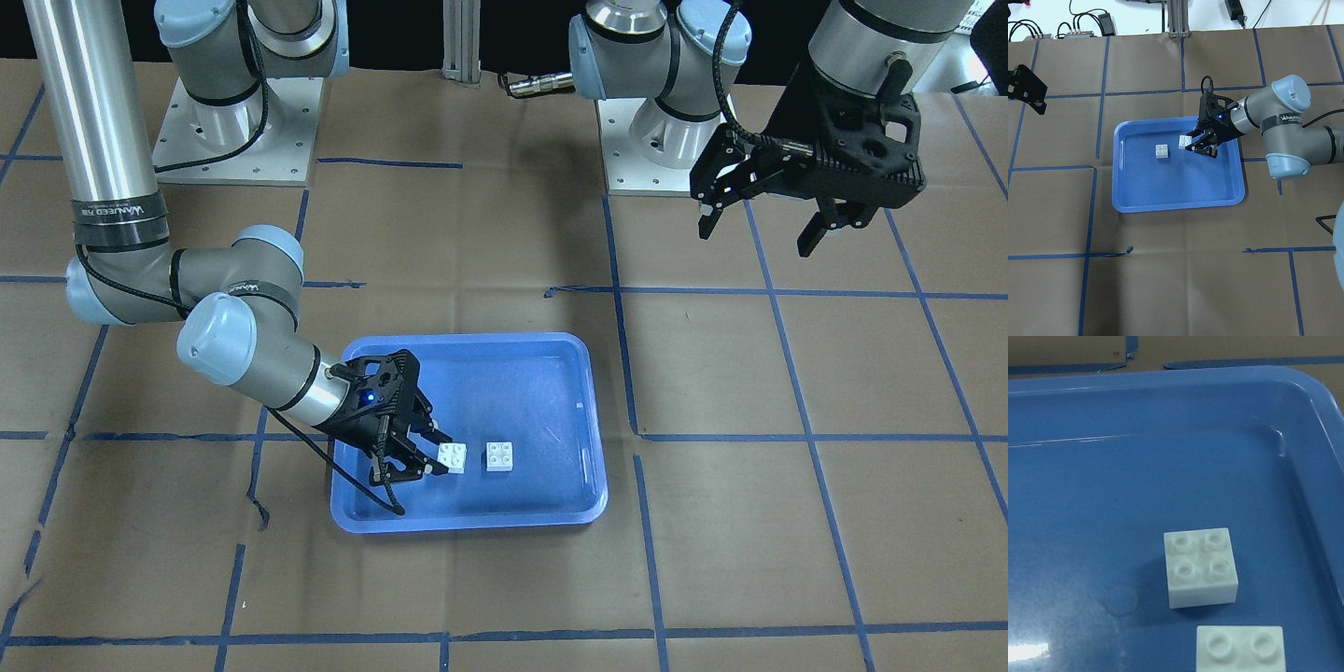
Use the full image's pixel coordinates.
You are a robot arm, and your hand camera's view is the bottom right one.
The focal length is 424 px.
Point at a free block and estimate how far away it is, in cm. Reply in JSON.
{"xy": [1200, 567], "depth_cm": 19.5}
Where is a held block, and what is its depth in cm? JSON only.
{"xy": [1241, 670], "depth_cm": 14.6}
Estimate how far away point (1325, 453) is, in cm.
23.3
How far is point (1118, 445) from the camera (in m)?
0.264
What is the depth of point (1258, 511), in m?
0.240
